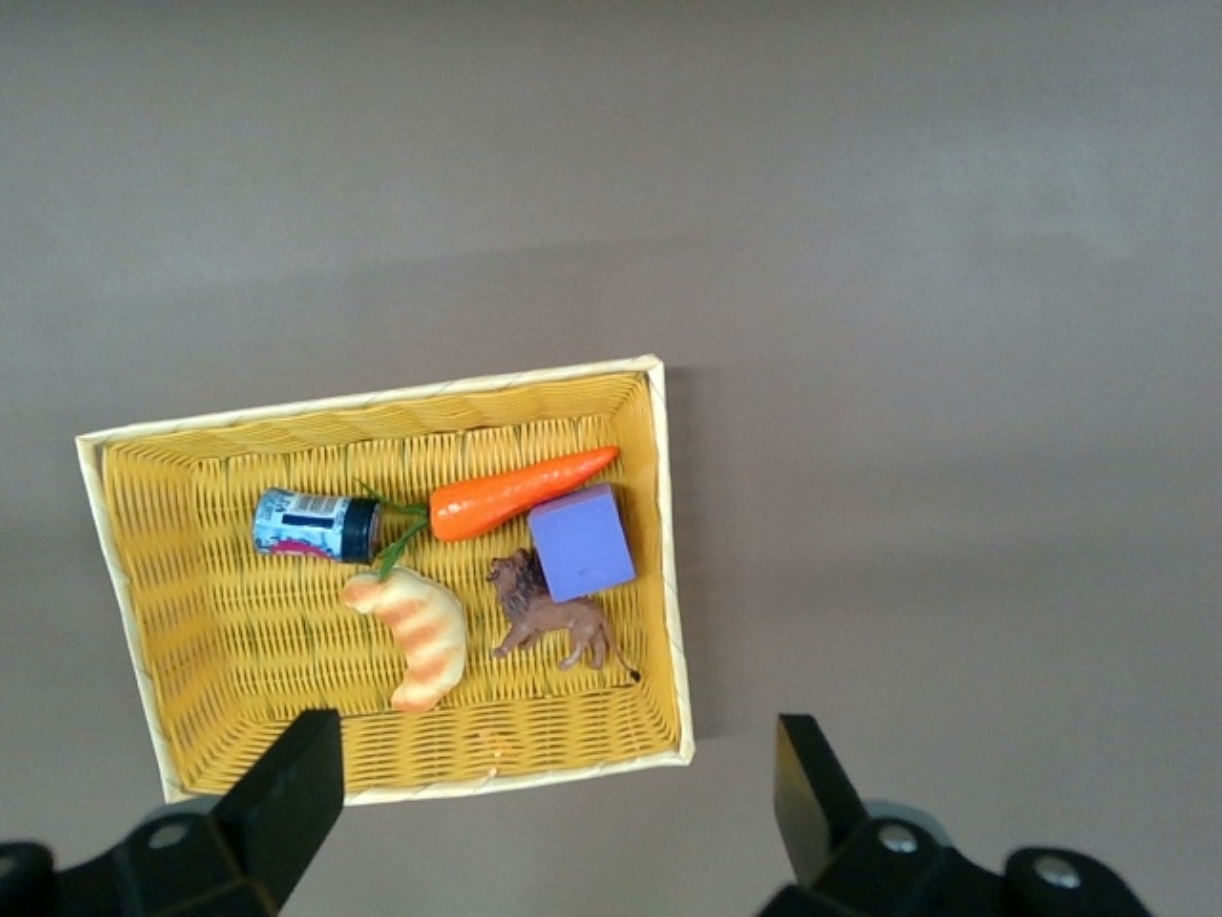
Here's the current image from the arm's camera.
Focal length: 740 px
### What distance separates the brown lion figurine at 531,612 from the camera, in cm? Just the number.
53.2

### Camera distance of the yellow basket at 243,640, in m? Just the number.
0.568

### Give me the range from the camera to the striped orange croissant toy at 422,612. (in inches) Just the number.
20.9

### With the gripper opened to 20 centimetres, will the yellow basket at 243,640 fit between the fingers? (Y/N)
N.

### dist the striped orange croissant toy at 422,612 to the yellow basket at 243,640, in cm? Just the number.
15.7

